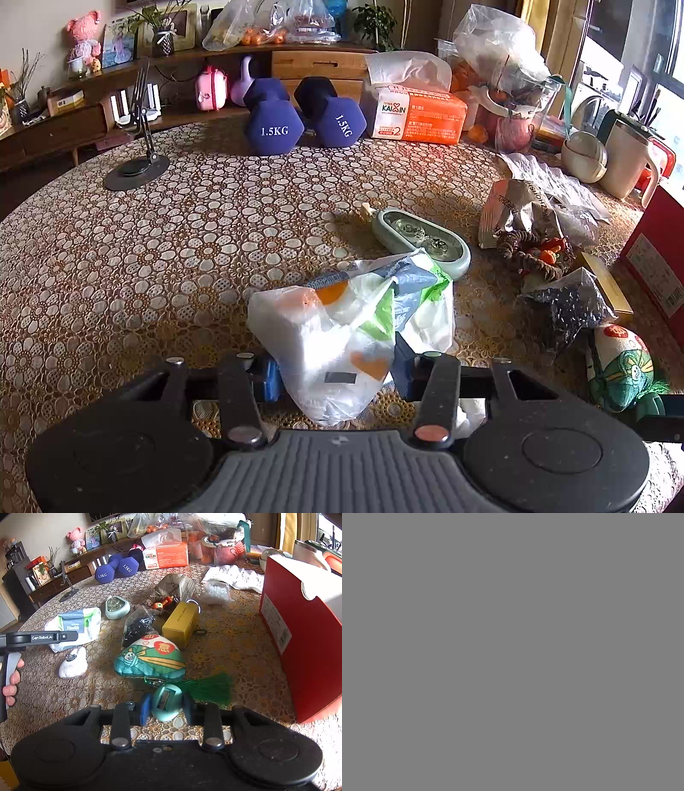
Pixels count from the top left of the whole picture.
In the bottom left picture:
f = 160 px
Compare the depth of the dark bead bag seen at 136,624 and the small teal pencil sharpener seen at 165,703. Which is farther? The dark bead bag.
Where along the depth axis is the yellow box seen at 182,621, counting from the camera? Roughly is fine. 203 mm.
Tell which is farther away: point 151,621 or the green embroidered pouch seen at 149,661. Point 151,621.
